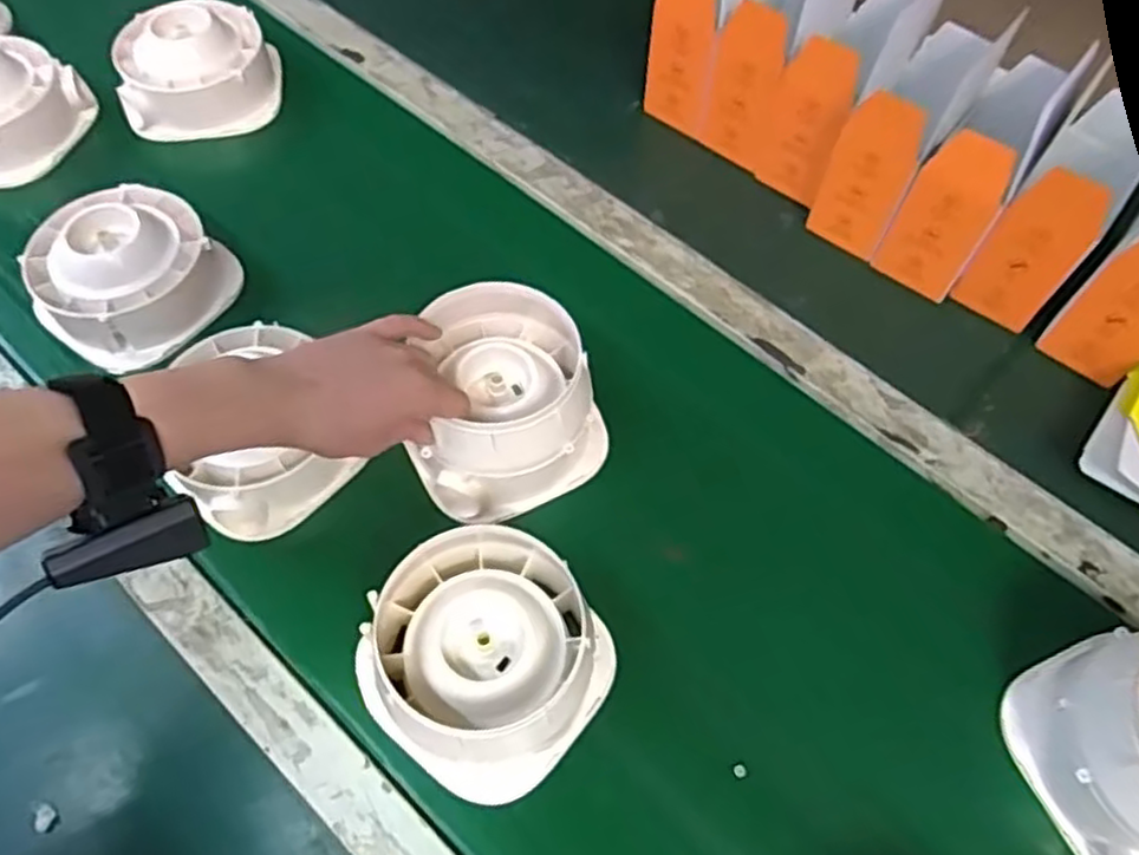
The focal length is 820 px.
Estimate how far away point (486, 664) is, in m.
0.441
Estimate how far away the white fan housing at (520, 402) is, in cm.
56.1
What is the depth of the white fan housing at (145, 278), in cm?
63.5
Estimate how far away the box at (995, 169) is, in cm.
62.0
